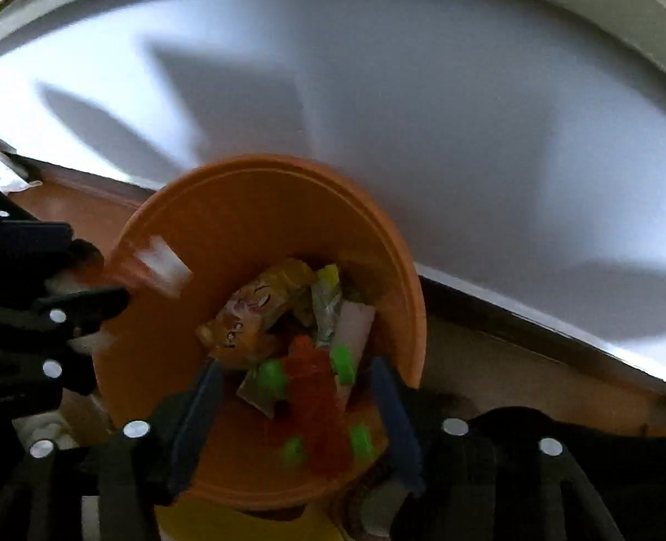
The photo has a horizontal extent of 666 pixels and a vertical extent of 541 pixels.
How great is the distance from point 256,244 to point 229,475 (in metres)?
0.21

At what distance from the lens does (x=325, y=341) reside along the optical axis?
0.34 m

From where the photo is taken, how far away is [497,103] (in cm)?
11.6

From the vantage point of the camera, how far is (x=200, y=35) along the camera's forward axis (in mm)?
131

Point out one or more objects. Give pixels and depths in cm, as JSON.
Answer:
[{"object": "orange bin", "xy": [239, 185], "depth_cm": 23.6}]

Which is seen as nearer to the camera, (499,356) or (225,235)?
(225,235)

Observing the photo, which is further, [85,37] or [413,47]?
[85,37]

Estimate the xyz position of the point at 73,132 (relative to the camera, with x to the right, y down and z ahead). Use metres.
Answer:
(-0.322, -0.181, 0.310)

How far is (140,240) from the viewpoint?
0.23m

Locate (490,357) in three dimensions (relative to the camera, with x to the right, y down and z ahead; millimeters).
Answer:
(209, 111, 402)

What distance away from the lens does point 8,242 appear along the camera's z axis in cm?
11.2

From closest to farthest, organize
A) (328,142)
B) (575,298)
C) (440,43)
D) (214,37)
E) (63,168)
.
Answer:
(440,43), (214,37), (328,142), (575,298), (63,168)

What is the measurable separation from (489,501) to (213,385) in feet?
0.28

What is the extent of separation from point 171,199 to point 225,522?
257 millimetres

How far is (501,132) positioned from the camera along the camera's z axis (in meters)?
0.13

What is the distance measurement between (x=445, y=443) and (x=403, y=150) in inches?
6.08

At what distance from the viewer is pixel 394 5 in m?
0.09

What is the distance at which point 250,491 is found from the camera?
18.3 centimetres
